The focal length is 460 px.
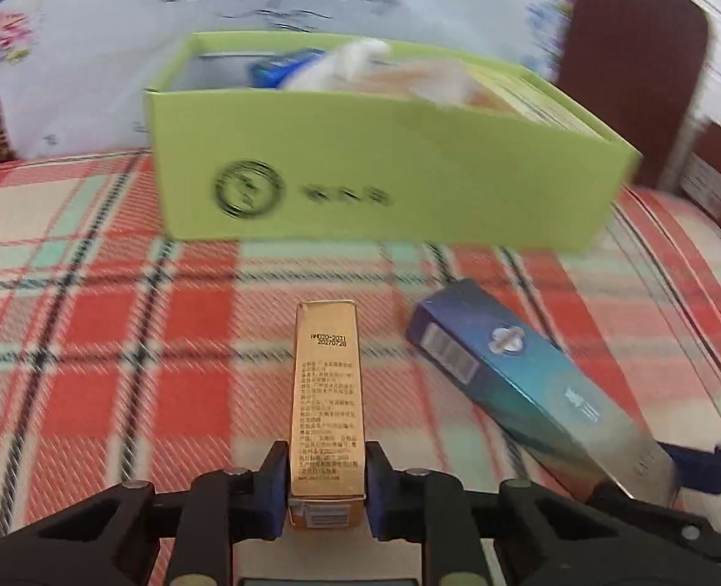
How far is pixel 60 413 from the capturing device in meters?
0.151

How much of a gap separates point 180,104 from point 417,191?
12.8cm

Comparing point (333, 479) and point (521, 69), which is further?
point (521, 69)

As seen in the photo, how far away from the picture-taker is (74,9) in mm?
244

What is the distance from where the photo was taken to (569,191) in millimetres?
251

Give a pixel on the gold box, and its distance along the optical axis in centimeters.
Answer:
[329,411], 13.3 centimeters

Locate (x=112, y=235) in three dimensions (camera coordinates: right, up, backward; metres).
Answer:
(-0.140, 0.036, -0.233)

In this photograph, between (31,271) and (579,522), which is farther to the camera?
(31,271)

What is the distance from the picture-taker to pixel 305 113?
199 mm

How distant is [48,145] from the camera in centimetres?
31.3

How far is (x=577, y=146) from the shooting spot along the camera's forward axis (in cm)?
22.9

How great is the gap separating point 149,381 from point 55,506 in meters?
0.066

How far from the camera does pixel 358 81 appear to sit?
0.258 m

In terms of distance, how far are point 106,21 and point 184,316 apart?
9.82 inches

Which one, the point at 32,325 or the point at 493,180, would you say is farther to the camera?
the point at 493,180

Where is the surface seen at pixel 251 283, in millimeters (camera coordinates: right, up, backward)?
(-54, 5, -222)

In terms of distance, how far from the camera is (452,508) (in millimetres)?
79

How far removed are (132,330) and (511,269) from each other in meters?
0.212
